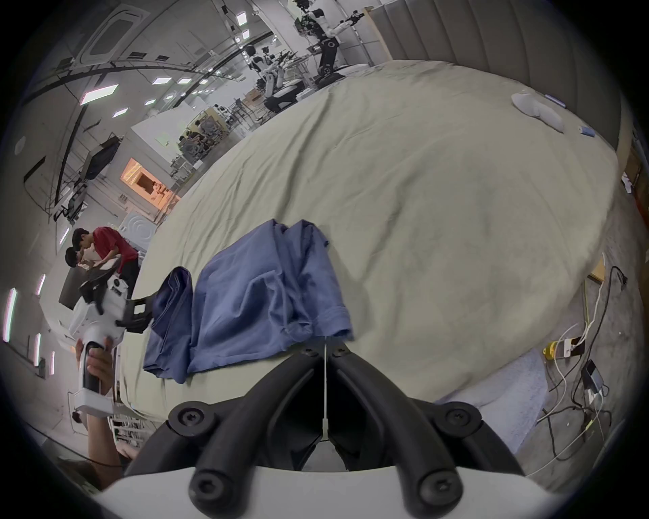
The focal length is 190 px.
point column 280, row 148 or point column 379, row 301 nearer to camera
a: point column 280, row 148
b: point column 379, row 301

b

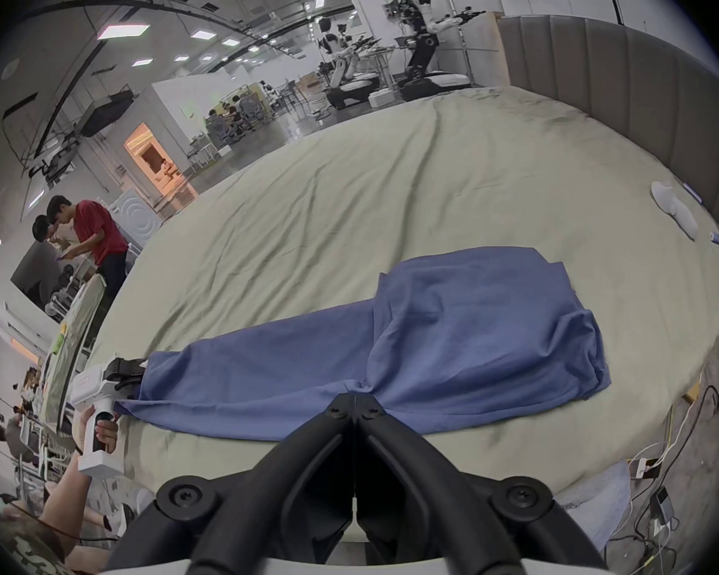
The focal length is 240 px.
point column 216, row 265 or point column 442, row 331 nearer to camera
a: point column 442, row 331
b: point column 216, row 265

a

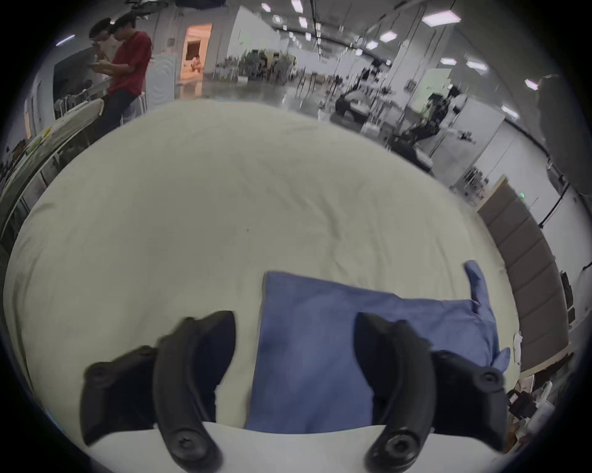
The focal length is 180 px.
point column 227, row 304 or point column 276, row 369 nearer to camera
a: point column 276, row 369
b: point column 227, row 304

a

